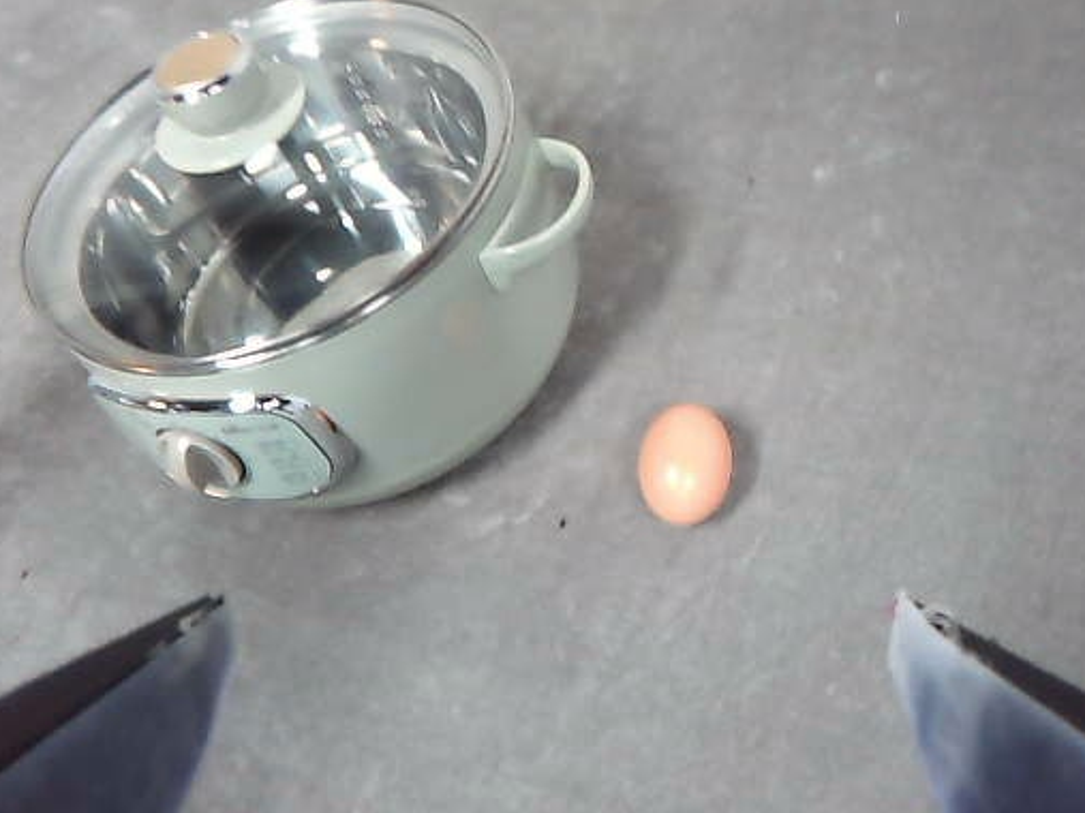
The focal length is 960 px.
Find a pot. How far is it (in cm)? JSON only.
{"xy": [302, 244], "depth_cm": 54.3}
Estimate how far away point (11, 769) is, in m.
0.08
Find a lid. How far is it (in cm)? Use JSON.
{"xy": [279, 176], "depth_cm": 51.5}
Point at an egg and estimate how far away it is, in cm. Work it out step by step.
Location: (688, 450)
Endpoints: (685, 405), (685, 525)
Size in pixels = 525 - 405 = 120 px
Physical size ~ 5.4 cm
Distance from the camera = focal length * physical size / size in pixels = 960 * 5.4 / 120 = 43.2 cm
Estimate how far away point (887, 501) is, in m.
0.43
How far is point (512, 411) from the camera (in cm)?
47.2
